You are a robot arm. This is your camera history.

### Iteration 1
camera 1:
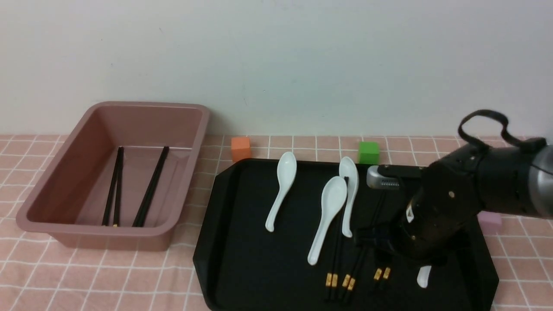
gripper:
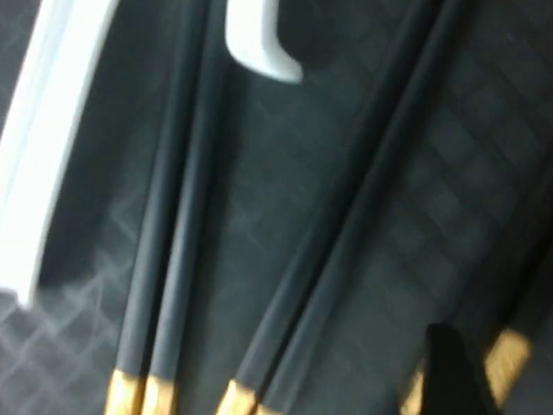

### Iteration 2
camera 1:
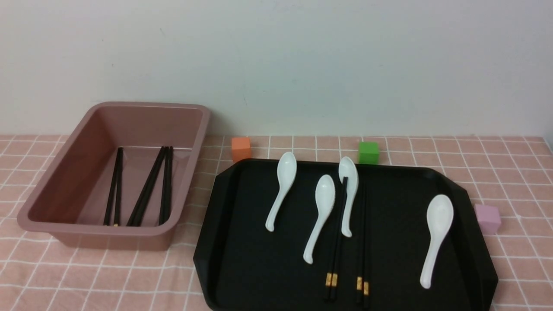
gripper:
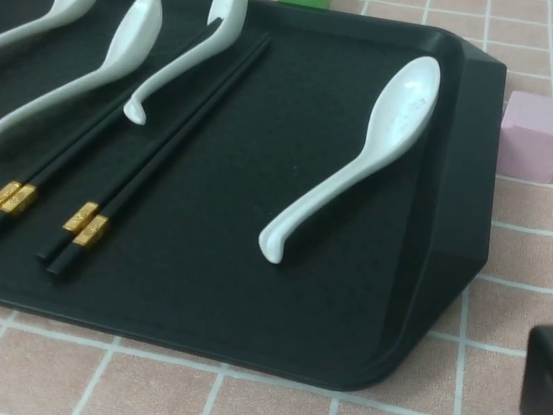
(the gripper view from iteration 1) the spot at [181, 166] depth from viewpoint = 5.8 inches
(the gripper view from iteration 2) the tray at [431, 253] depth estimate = 11.0 inches
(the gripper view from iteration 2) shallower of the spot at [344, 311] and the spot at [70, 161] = the spot at [344, 311]
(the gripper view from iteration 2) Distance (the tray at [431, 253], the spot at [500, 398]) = 2.7 inches
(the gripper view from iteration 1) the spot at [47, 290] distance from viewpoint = 6.1 inches
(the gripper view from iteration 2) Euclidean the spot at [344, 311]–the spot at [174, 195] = 4.6 inches
